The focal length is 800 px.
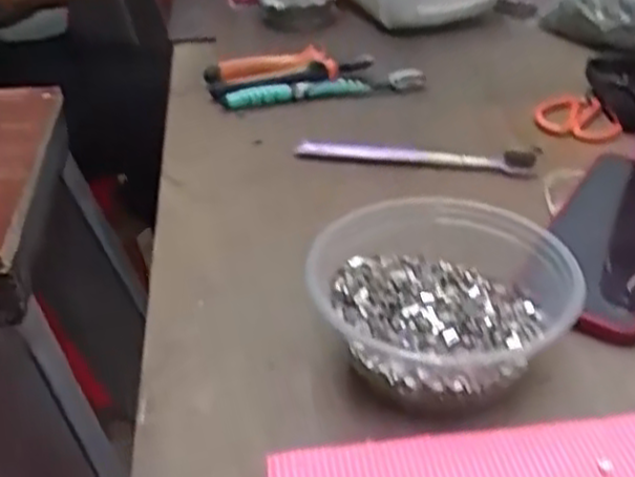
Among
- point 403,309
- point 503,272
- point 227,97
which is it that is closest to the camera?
point 403,309

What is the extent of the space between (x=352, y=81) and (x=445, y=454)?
43.4 cm

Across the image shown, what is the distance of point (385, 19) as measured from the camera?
0.830 metres

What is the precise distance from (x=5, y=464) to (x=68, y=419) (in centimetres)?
10.0

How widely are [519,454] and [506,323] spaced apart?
7.3 cm

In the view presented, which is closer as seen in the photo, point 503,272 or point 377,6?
point 503,272

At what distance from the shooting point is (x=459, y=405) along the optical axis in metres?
0.392

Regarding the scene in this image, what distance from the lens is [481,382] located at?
1.248 feet

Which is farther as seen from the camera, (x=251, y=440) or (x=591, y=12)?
(x=591, y=12)

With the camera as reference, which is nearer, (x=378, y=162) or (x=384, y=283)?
(x=384, y=283)

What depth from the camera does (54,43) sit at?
1.082m

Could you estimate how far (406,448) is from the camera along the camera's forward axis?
365 mm

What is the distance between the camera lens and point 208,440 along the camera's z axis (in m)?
0.389

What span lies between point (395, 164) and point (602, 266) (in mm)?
199

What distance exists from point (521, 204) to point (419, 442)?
0.895ft

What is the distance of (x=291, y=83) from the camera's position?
0.714 meters

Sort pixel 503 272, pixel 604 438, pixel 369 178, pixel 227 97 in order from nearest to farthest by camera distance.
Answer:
1. pixel 604 438
2. pixel 503 272
3. pixel 369 178
4. pixel 227 97

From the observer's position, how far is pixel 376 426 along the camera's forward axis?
1.353 feet

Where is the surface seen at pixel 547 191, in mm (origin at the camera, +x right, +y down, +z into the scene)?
(167, -34, 575)

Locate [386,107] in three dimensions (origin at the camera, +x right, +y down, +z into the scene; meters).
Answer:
(0.063, -0.119, 0.725)

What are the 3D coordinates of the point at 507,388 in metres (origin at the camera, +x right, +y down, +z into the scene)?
(0.096, 0.076, 0.401)

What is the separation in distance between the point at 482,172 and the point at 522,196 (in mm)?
37

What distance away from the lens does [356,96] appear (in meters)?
0.714
